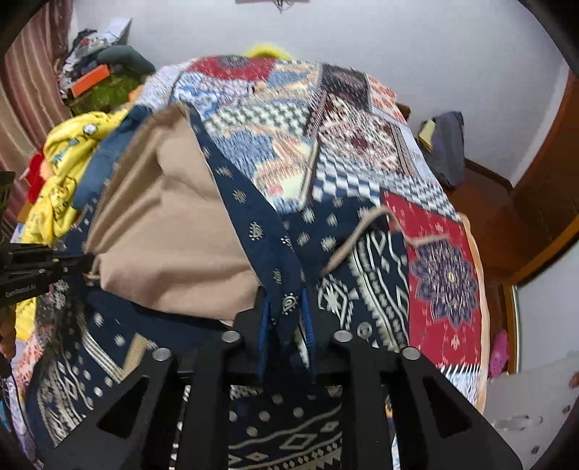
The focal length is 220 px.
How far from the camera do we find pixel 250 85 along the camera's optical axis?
473 mm

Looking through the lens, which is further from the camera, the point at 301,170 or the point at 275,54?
the point at 275,54

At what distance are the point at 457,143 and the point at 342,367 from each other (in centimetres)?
144.5

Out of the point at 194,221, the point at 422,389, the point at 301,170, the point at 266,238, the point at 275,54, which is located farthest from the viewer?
the point at 275,54

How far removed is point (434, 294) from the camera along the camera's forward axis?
7.26 inches

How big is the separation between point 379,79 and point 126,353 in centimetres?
148.5

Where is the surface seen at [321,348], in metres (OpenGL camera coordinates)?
(0.014, -0.040, -0.074)

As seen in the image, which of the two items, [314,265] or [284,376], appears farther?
[314,265]

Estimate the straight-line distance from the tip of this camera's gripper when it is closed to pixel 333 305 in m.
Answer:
0.06

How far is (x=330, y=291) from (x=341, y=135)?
34.6 cm

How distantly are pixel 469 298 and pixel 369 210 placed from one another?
0.559ft

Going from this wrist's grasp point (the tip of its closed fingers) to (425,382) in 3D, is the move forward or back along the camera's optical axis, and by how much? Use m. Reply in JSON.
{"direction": "back", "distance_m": 0.078}

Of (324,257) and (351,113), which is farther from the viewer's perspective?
(351,113)

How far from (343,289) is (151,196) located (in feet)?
0.62

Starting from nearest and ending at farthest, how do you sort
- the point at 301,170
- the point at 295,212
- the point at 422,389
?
the point at 422,389, the point at 295,212, the point at 301,170

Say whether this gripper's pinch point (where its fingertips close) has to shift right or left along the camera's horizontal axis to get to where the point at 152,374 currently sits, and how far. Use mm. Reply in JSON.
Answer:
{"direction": "left", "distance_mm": 43}

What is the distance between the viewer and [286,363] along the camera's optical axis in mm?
148

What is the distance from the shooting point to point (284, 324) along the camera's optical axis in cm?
12.0

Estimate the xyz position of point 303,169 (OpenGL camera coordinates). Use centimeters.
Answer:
(2.5, 8.3, -25.5)

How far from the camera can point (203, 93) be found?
0.44 m

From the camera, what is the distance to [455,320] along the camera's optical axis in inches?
6.67

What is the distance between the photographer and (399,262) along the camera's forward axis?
17.5cm

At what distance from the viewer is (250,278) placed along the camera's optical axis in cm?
14.4

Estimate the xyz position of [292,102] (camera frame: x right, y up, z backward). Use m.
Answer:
(0.021, 0.274, -0.386)

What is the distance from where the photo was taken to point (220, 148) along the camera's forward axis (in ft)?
0.95

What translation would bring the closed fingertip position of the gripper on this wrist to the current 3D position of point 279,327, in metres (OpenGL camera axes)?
(-0.003, -0.013, 0.010)

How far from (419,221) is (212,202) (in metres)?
0.24
